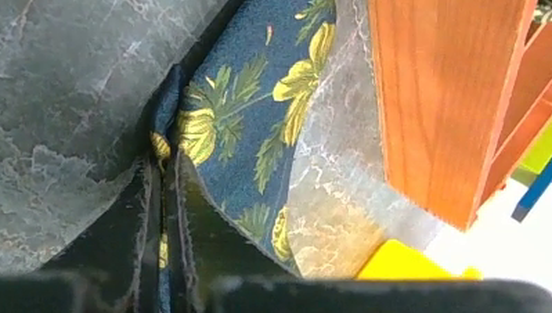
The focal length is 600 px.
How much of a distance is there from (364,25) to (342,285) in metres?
0.186

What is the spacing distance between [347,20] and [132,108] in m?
0.092

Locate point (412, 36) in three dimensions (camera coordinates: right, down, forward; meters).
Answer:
(0.044, -0.040, 0.203)

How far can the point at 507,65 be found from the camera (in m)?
0.184

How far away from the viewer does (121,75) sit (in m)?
0.124

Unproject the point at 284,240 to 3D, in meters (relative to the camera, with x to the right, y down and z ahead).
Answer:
(0.002, 0.031, 0.233)

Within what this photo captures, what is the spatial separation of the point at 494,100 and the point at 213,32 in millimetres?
105

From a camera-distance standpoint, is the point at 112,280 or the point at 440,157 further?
the point at 440,157

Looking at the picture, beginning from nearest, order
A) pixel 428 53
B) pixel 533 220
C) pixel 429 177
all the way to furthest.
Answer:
1. pixel 428 53
2. pixel 429 177
3. pixel 533 220

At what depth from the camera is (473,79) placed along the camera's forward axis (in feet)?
0.662

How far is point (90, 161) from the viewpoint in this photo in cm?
13.2

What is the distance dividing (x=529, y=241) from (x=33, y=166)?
63.4cm

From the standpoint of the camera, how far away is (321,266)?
1.148 ft

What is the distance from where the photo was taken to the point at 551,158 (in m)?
0.513

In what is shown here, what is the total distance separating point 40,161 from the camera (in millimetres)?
119

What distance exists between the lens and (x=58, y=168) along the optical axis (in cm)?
12.5

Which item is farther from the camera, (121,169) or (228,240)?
(121,169)

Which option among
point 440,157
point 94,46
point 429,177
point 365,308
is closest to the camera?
point 365,308

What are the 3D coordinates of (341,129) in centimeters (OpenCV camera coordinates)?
(2.5, -1.1, 25.2)

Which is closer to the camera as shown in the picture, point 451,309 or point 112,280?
point 451,309

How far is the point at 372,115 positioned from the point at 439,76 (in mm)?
60

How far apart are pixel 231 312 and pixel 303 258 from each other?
28.0cm

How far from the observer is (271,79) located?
0.161 meters
